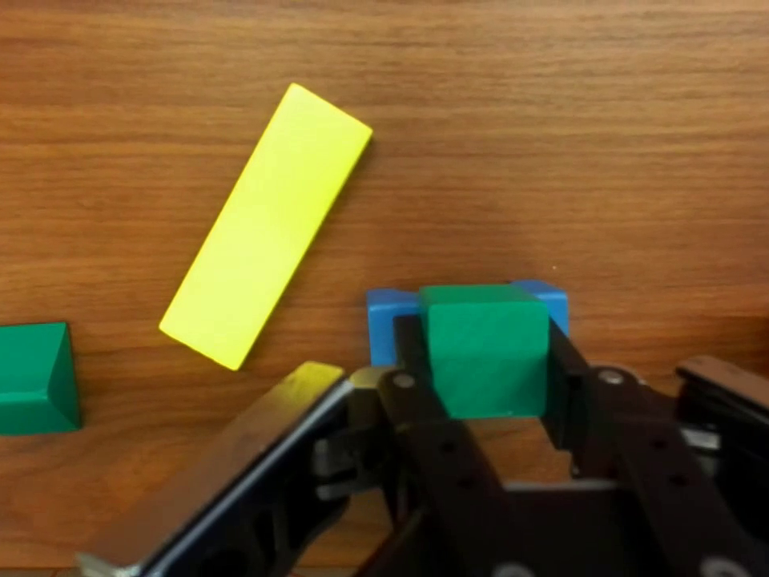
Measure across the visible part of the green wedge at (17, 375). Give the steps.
True span ~ 3.8 cm
Opposite edges: (14, 325), (21, 434)
Apparent span = sqrt((21 - 14)**2 + (434 - 325)**2) = 109 px
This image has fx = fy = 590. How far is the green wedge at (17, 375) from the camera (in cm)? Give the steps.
Distance = focal length * true span / apparent span = 590 * 3.8 / 109 = 20.6 cm
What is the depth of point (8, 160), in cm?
19.7
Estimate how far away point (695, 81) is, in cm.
19.6
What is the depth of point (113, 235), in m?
0.20
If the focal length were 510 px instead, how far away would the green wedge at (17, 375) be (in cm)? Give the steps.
Distance = focal length * true span / apparent span = 510 * 3.8 / 109 = 17.8 cm
